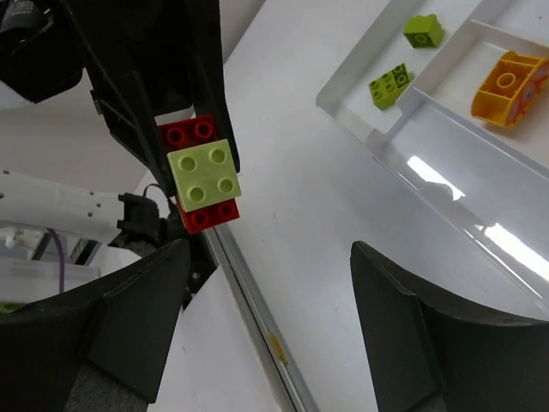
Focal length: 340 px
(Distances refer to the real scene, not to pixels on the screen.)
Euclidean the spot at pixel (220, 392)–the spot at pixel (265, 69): 53.4 centimetres
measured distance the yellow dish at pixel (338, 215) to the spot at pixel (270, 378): Not found
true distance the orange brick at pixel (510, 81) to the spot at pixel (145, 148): 30.0 centimetres
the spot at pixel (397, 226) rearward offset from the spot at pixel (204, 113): 14.1 centimetres
